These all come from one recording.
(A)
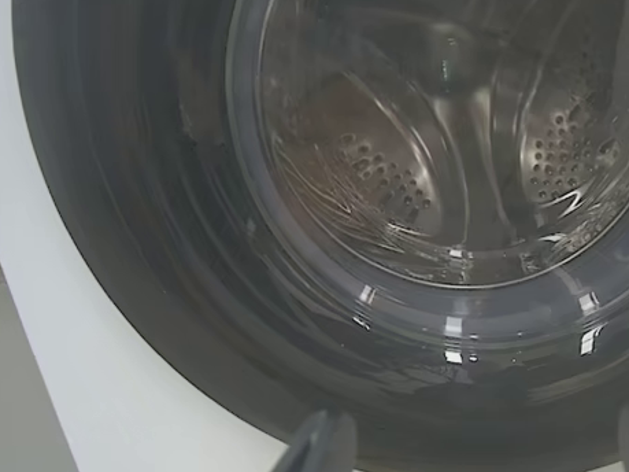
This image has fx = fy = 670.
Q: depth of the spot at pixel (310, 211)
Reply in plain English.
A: Roughly 17.8 inches.
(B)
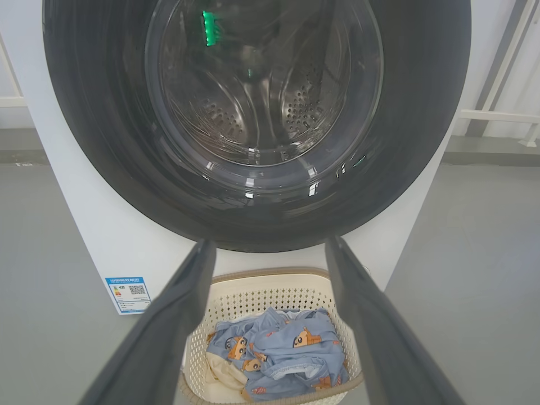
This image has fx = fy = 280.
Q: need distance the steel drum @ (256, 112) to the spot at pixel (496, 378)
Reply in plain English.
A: That's roughly 25.7 inches.
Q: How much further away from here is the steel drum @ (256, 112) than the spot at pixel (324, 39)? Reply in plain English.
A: It's 2.4 inches farther away.
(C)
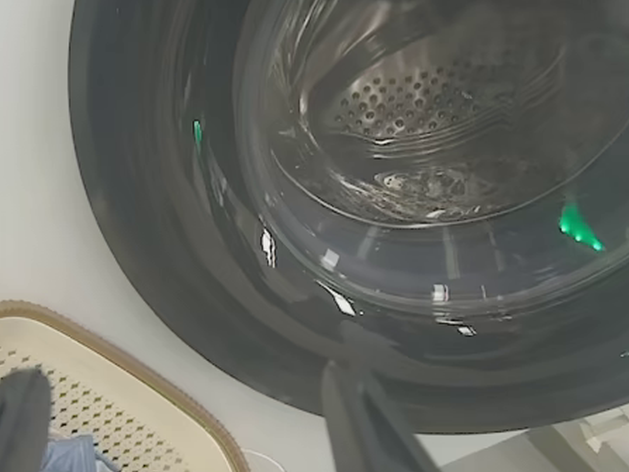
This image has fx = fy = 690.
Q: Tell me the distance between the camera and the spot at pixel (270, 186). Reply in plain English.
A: 19.0 inches, roughly.
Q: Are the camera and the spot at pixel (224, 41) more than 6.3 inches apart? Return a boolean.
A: true
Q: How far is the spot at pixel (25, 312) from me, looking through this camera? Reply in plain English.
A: I'd say 19.1 inches.
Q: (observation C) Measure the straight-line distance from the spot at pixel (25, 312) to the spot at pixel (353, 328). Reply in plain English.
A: Around 9.5 inches.
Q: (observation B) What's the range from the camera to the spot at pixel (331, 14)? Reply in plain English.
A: Depth: 12.8 inches.
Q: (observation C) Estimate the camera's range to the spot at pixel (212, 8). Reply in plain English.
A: Somewhere near 14.5 inches.
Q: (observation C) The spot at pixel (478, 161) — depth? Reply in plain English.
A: Roughly 20.3 inches.
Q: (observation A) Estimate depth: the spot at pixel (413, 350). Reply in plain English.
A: About 17.8 inches from the camera.
